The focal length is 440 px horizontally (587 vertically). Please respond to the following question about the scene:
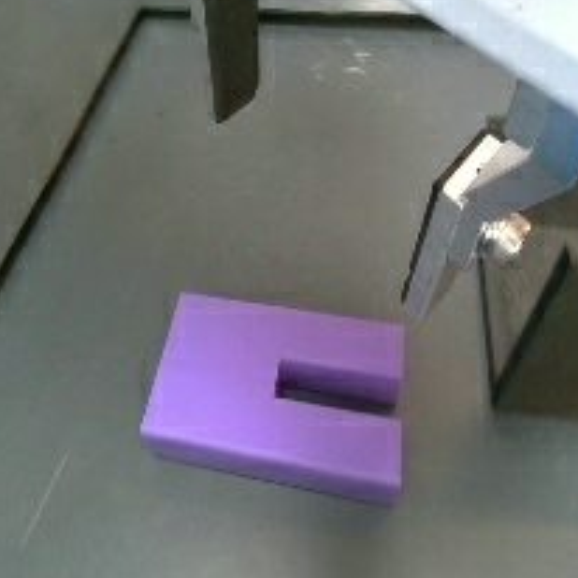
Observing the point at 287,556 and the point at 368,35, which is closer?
the point at 287,556

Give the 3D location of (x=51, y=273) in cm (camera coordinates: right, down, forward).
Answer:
(-12.9, -0.6, 23.7)

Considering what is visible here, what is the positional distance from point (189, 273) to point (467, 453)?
0.147m

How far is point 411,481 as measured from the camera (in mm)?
177

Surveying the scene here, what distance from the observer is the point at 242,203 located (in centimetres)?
25.3

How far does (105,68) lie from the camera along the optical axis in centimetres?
30.8

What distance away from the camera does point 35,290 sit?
23.3 centimetres

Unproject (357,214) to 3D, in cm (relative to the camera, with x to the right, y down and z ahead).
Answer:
(3.8, -3.1, 24.3)

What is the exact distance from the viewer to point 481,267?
21.8 cm

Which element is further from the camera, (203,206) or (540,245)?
(203,206)

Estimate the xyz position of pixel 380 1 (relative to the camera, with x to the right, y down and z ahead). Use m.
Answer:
(0.067, -0.159, 0.317)

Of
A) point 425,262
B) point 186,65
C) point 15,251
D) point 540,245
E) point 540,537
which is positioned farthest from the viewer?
point 186,65

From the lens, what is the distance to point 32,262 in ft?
0.793

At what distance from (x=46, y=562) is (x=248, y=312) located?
0.108 m

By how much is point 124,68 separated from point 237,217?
151 mm

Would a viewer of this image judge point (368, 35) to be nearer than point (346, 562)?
No

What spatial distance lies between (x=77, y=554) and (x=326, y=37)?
11.38 inches

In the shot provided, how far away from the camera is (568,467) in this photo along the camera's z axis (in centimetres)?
17.6

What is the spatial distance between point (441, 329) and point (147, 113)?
0.713 ft

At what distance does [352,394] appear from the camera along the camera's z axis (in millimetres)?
190

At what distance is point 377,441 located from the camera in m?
0.165

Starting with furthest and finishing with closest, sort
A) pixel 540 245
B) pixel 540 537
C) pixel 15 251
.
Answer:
pixel 15 251, pixel 540 245, pixel 540 537

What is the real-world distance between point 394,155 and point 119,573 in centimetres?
21.3
